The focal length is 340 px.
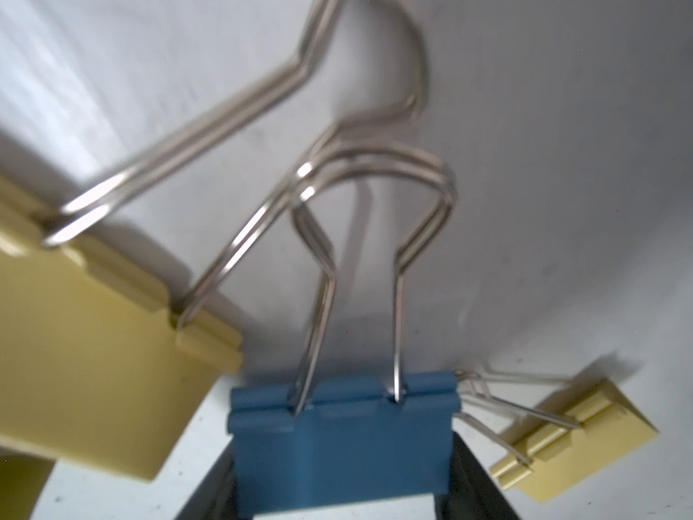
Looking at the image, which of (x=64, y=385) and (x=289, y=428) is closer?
(x=64, y=385)

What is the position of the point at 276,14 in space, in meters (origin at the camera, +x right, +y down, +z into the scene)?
(-0.009, -0.029, 0.042)

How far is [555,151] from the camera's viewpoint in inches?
2.47

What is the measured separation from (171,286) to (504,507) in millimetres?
75

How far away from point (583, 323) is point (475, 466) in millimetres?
54

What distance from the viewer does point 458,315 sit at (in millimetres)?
86

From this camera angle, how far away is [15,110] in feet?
0.137

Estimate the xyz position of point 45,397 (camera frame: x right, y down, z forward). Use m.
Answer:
(-0.044, 0.019, 0.050)

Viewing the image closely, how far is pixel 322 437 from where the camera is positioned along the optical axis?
8.0cm

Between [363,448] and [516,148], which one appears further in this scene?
[363,448]

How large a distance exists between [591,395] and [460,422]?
4.4 cm

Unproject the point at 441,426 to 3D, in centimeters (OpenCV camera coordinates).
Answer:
(2.3, 3.7, 8.3)

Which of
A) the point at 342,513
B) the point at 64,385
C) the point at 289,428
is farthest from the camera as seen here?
the point at 342,513

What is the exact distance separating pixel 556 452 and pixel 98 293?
0.477 feet

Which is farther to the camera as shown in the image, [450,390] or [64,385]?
[450,390]

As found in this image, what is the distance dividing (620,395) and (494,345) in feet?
0.201

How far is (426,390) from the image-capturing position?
0.083 m

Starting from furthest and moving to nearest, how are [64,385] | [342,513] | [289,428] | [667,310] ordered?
[342,513]
[667,310]
[289,428]
[64,385]

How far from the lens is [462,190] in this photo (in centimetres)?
6.4

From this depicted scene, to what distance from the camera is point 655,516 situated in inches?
14.65

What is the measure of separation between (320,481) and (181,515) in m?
0.030

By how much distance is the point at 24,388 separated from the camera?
4.8cm

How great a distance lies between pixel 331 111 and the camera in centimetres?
5.0
